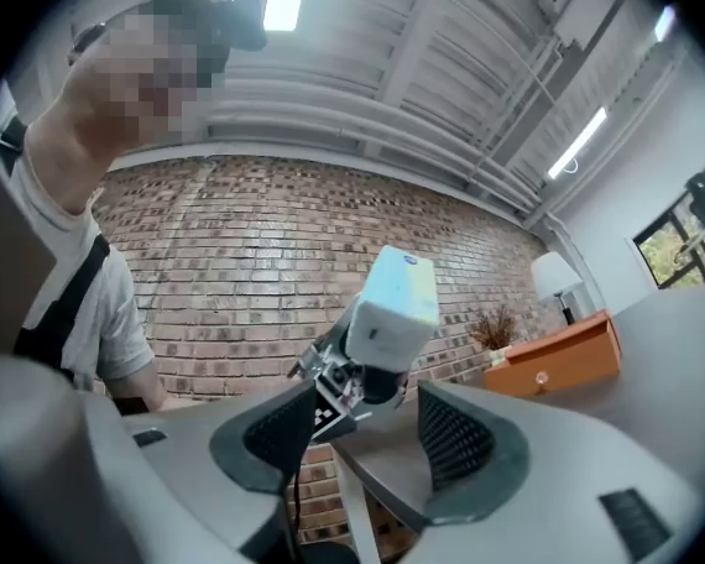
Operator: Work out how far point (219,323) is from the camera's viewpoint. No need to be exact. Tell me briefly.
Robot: Around 53 centimetres.
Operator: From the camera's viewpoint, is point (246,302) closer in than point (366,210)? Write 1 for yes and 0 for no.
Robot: 1
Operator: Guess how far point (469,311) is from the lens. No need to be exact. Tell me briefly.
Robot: 89 centimetres or so.
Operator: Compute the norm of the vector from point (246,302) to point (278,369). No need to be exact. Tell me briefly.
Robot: Estimated: 25 centimetres.
